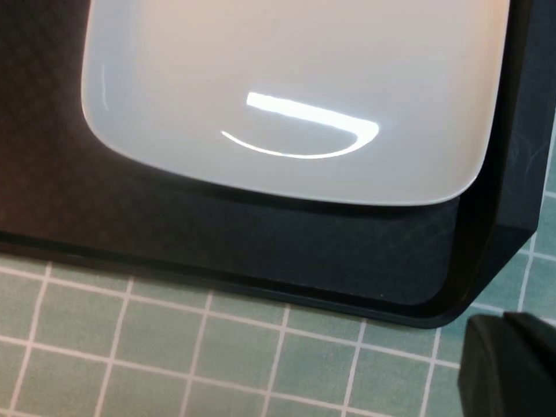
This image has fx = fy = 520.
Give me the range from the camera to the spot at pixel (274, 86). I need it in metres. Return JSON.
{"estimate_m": 0.319}

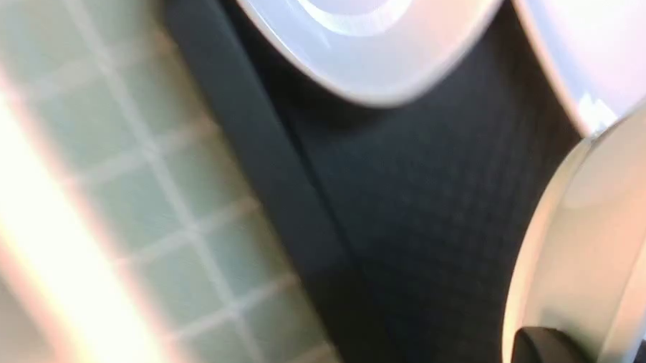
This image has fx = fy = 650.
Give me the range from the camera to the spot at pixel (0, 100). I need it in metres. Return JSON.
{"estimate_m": 0.253}

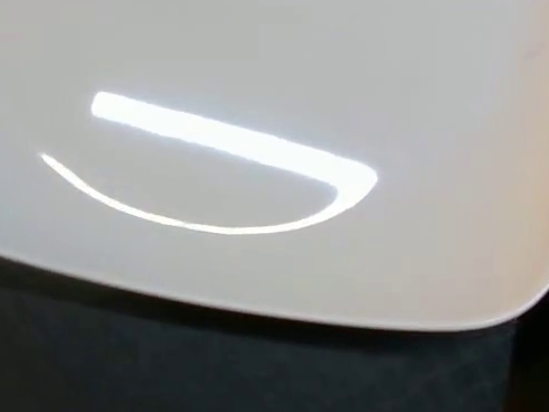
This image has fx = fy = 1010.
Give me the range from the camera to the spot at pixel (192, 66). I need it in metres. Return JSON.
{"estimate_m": 0.335}

